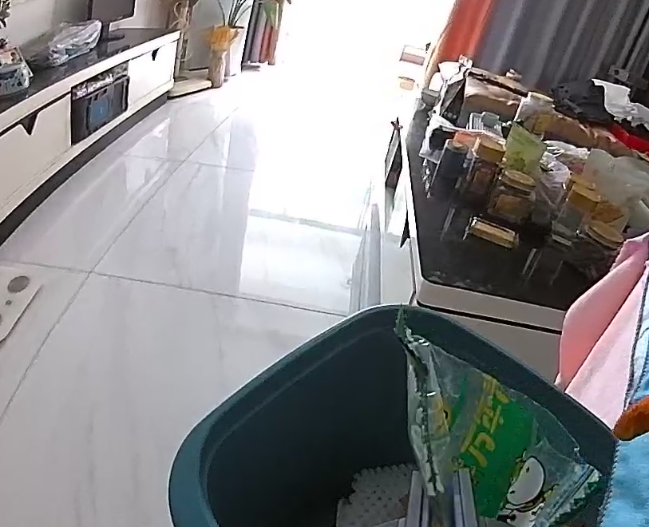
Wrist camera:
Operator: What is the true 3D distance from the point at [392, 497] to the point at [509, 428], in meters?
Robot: Approximately 0.186 m.
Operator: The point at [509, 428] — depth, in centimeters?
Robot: Approximately 10.7 cm.
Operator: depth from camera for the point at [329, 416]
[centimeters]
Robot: Approximately 24.7 cm.
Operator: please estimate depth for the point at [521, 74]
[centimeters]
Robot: Approximately 294.5 cm.
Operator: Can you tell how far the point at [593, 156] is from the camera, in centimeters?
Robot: Approximately 94.2 cm.
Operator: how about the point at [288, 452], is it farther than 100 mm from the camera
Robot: Yes.
